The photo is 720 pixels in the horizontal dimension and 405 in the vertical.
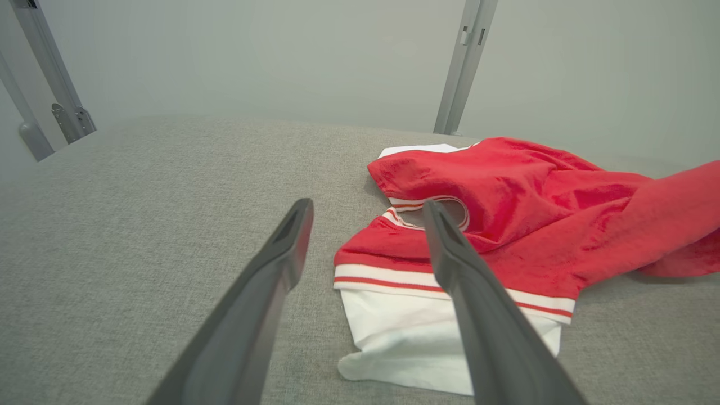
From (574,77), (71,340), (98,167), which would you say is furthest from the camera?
(574,77)

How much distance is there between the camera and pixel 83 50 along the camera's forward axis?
63.5cm

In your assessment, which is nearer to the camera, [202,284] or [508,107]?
[202,284]

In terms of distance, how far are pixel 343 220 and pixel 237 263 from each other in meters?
0.092

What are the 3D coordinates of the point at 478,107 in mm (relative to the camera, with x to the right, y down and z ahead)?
(321, -233, 736)

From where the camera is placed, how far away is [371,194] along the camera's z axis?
0.277 metres

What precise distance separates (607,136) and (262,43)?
3.209 feet

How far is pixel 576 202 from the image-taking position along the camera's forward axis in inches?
10.15

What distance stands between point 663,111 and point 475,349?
1.091m

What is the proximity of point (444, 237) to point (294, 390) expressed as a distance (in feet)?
0.422

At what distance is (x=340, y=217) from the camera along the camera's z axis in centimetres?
24.7

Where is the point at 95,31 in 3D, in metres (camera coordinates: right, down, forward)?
(-0.625, -0.383, 0.613)

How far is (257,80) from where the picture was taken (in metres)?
0.686

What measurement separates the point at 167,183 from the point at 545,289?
1.112 feet

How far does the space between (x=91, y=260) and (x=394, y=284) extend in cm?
22.1

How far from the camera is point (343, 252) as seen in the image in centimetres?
20.3

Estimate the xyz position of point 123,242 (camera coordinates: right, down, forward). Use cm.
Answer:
(-18.3, 3.8, 20.8)

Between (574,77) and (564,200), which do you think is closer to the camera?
(564,200)

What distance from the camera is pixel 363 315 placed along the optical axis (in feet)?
0.576

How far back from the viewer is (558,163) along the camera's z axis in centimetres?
30.4

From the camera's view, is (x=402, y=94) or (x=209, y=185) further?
(x=402, y=94)

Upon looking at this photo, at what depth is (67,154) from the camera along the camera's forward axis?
0.312 metres

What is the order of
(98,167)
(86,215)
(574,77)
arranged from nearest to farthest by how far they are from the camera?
(86,215) < (98,167) < (574,77)
